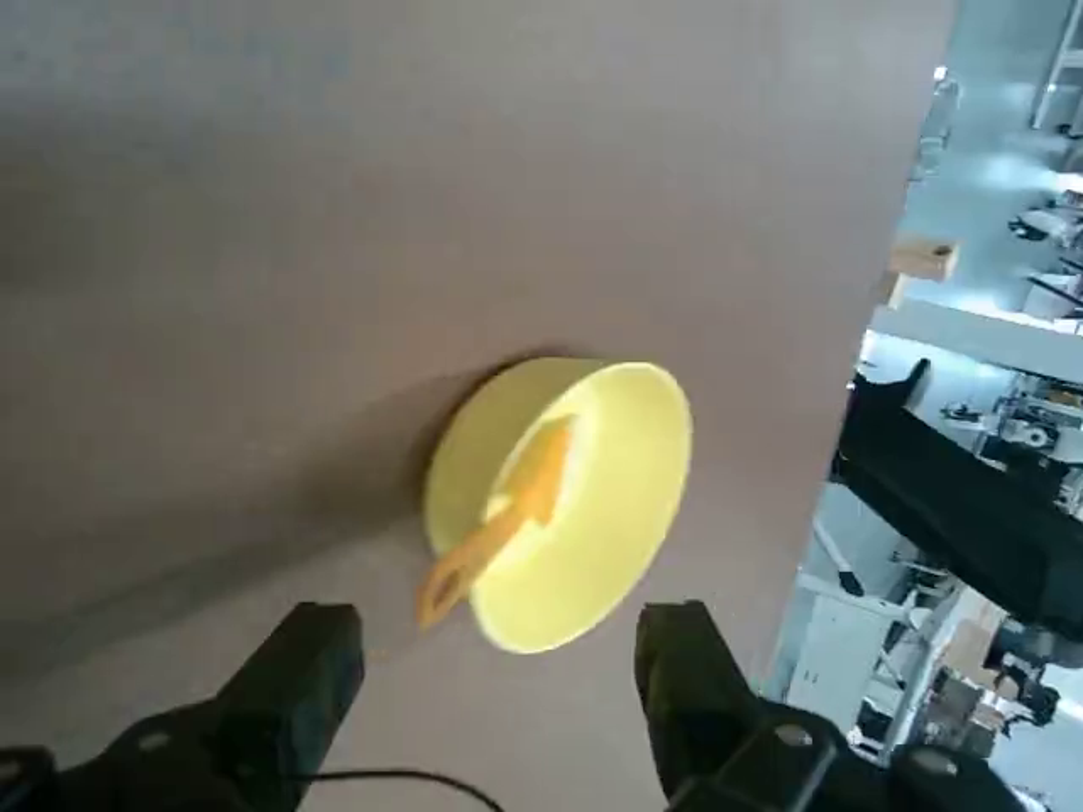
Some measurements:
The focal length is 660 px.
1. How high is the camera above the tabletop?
0.177 meters
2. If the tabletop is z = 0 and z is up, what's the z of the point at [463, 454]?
0.021 meters
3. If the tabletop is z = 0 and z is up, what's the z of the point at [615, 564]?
0.037 meters
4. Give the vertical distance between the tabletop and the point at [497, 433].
0.031 meters
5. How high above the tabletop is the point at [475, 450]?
0.026 meters
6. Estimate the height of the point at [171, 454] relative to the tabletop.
0.000 meters
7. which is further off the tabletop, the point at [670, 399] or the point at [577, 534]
the point at [670, 399]
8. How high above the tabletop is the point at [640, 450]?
0.029 meters
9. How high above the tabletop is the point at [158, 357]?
0.000 meters
